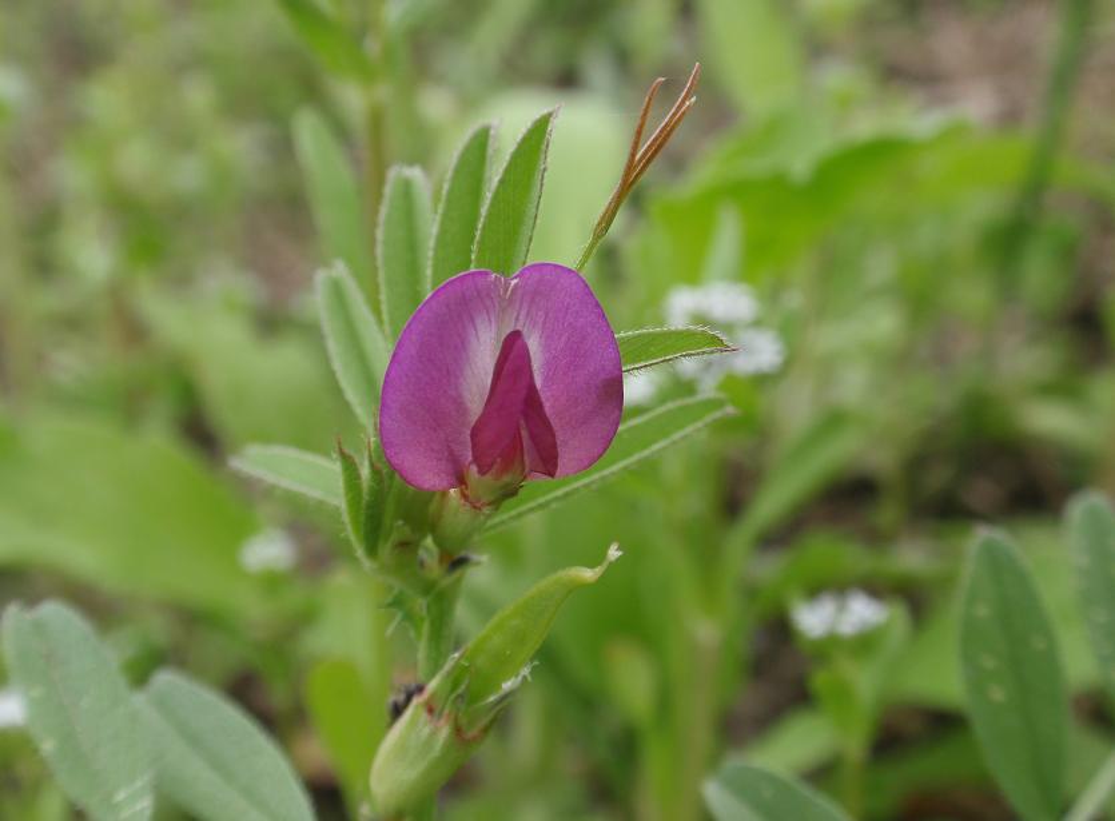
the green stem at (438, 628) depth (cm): 12.8
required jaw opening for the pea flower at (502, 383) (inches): 0.6
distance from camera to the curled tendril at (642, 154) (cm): 11.2
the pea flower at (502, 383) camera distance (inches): 4.6
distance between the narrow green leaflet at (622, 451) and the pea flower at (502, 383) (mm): 23
